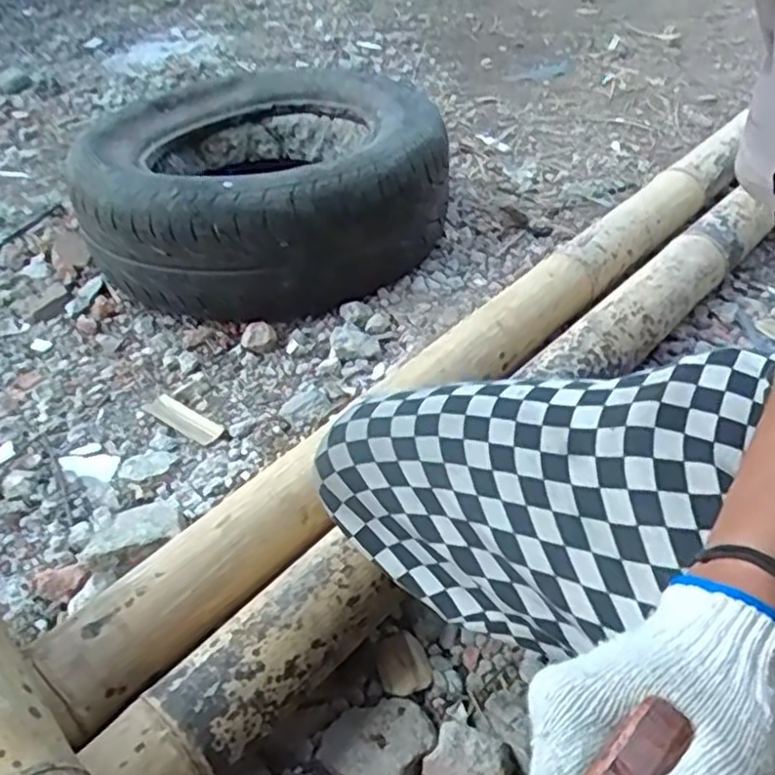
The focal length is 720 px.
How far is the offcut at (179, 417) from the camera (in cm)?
93.3
